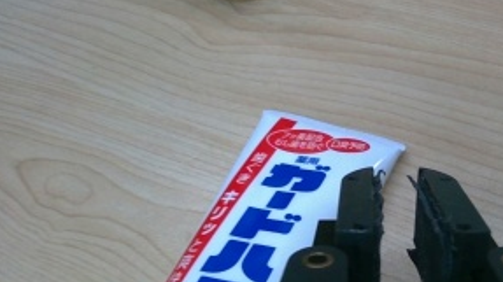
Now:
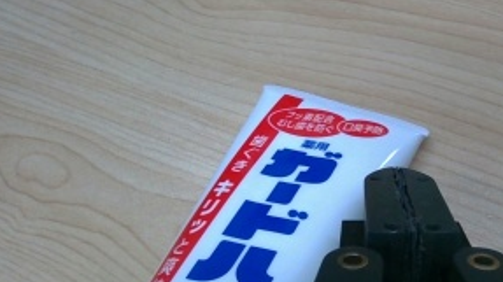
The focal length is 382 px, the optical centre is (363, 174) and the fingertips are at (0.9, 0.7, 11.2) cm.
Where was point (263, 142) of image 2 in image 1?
[263, 158]
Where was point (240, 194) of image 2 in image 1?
[244, 202]
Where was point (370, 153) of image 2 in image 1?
[354, 165]
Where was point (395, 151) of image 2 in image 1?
[376, 164]
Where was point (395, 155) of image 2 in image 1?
[376, 167]
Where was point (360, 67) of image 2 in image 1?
[346, 93]
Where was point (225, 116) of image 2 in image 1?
[229, 138]
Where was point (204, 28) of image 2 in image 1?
[209, 62]
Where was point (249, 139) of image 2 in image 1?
[251, 156]
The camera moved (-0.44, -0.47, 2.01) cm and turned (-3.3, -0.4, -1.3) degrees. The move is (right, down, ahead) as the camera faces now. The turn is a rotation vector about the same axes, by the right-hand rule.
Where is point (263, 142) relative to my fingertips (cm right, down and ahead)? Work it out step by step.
Same point in image 1: (263, 158)
Lens distortion: small
Without the rotation = (263, 158) rotated by (3.3, 0.4, 1.3) degrees = (266, 134)
Shift in y = 134 − 142 = -8 px, too small to triangulate
Depth by eye ≈ 12.0 cm
Right of the camera = (x − centre x) × depth ÷ focal length = (263 − 363) × 12.0 ÷ 382 = -3.1 cm
Down from the camera = (y − centre y) × depth ÷ focal length = (142 − 174) × 12.0 ÷ 382 = -1.0 cm
Offset = (right, down, depth) − fingertips = (-3.1, -1.0, 12.0) − (0.9, 0.7, 11.2) = (-4.0, -1.7, 0.8) cm
Between the fingers? maybe
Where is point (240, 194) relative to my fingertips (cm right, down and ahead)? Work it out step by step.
Same point in image 1: (244, 202)
Lens distortion: small
Without the rotation = (244, 202) rotated by (3.3, 0.4, 1.3) degrees = (247, 177)
Shift in y = 177 − 194 = -17 px
Pixels from centre = 177 − 174 = 3 px
Depth = (focal length × move down − pixels from centre × move ahead) ÷ shift = (382 × (-0.47) − 3 × 2.01) ÷ (-17) = (-179.54 − 6.03) ÷ (-17) = -185.57 ÷ (-17) = 10.9 cm
Right of the camera = (x − centre x) × depth ÷ focal length = (240 − 363) × 10.9 ÷ 382 = -3.5 cm
Down from the camera = (y − centre y) × depth ÷ focal length = (194 − 174) × 10.9 ÷ 382 = 0.6 cm
Offset = (right, down, depth) − fingertips = (-3.5, 0.6, 10.9) − (0.9, 0.7, 11.2) = (-4.4, -0.1, -0.3) cm
Between the fingers? maybe
